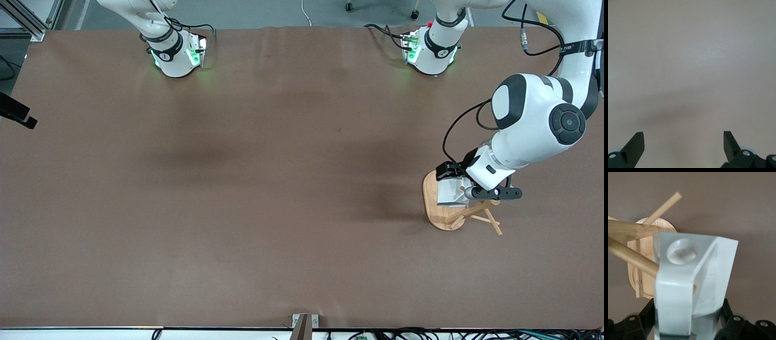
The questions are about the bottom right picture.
Q1. Which is further off, the cup at (688, 284) or point (683, 190)?
A1. point (683, 190)

Q2. Report the depth value at point (619, 247).
A2. 0.102 m

Q3. Which one is more distant from the lens: point (717, 209) or point (651, 269)?
A3. point (717, 209)

Q4. Which is farther away in this picture, point (741, 267) or point (690, 309)?
A4. point (741, 267)

Q5. how about point (620, 307), is it farther than 0.26 m from the camera
(yes/no)
A5. yes

